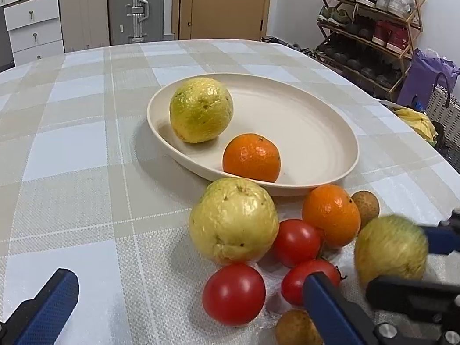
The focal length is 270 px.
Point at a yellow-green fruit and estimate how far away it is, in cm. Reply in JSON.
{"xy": [201, 110], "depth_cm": 22.8}
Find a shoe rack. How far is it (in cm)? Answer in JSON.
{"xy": [367, 19], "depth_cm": 126.7}
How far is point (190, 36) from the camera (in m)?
2.31
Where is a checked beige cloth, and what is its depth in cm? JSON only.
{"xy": [43, 163], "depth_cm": 24.3}
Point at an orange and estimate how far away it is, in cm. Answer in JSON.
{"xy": [251, 157], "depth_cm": 19.8}
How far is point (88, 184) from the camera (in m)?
0.23
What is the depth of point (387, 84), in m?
1.28
